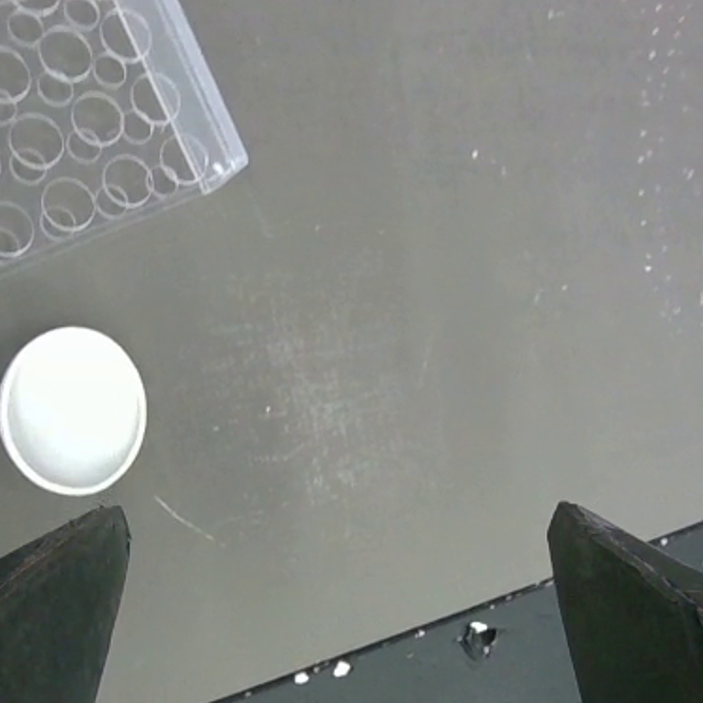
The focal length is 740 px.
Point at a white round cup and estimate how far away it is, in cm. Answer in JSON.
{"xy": [72, 395], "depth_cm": 23.0}
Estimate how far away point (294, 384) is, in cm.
27.8
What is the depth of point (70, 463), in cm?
22.9
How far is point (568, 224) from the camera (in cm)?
33.3
